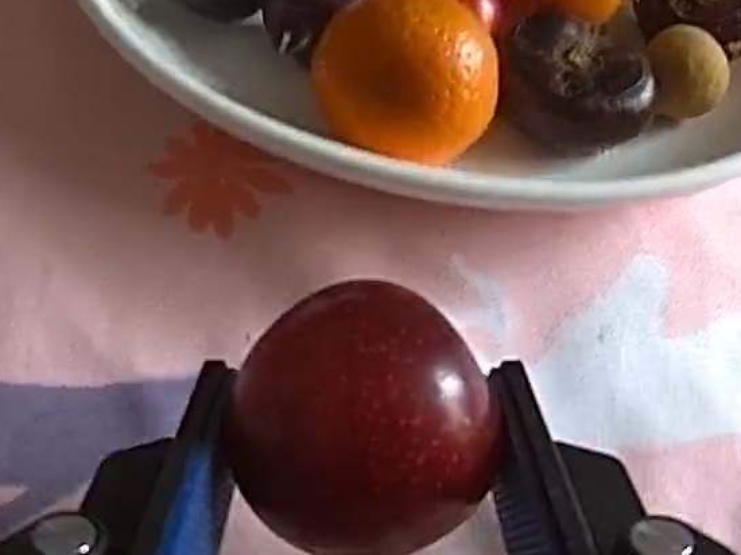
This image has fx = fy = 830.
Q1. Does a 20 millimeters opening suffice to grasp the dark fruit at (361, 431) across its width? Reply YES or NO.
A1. NO

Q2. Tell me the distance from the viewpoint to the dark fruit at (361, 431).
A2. around 94 millimeters

